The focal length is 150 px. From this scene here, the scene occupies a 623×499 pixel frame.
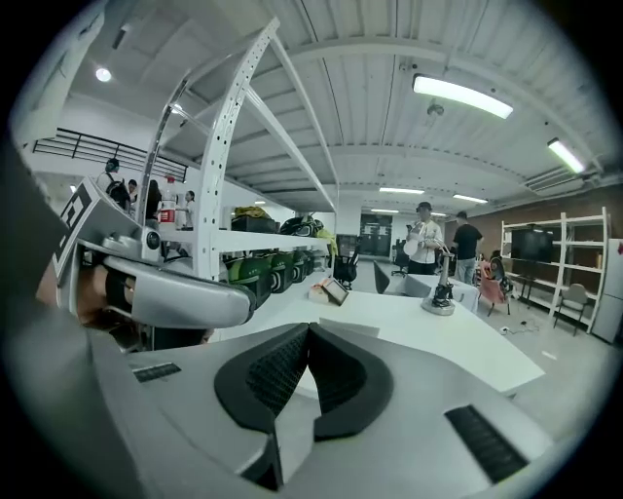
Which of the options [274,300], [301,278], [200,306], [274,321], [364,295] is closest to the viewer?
[200,306]

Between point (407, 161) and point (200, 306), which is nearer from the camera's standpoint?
point (200, 306)

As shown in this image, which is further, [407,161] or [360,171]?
[360,171]

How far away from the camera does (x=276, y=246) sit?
52.0 centimetres

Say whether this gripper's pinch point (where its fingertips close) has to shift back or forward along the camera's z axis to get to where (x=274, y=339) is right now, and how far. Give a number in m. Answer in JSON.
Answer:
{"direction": "back", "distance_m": 0.027}

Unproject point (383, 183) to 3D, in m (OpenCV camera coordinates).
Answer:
(2.058, -1.903, 3.813)

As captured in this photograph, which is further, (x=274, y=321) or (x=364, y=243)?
(x=364, y=243)

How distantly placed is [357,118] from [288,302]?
2517 millimetres

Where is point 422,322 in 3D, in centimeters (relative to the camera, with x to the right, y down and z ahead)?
(38.8, 25.5, 41.1)

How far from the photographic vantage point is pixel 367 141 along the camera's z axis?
2.193 metres

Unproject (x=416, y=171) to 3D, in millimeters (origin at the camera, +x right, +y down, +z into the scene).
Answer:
(2427, -1827, 2766)

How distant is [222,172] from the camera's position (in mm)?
264

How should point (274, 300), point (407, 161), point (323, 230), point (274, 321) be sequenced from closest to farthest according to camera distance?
point (274, 321), point (274, 300), point (323, 230), point (407, 161)

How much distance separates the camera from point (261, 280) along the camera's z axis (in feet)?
2.306

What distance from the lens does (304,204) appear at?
1.581m

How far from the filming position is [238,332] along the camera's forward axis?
0.462 m

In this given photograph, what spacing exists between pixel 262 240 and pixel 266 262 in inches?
16.10

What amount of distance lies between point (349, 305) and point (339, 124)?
2542 mm

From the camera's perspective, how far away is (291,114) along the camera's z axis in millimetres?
751

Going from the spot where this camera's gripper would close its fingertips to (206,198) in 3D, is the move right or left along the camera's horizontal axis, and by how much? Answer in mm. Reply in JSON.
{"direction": "left", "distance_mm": 196}

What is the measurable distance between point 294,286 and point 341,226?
3905 millimetres

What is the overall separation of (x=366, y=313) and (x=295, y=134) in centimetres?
125.7

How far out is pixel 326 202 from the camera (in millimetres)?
1449

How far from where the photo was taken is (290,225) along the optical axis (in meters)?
1.454

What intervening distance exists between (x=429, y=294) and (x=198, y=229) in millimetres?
1597

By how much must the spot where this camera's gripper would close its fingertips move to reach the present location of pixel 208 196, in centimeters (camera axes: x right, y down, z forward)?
(-19.6, -15.7, 13.8)

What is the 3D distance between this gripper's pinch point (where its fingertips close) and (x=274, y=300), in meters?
0.759
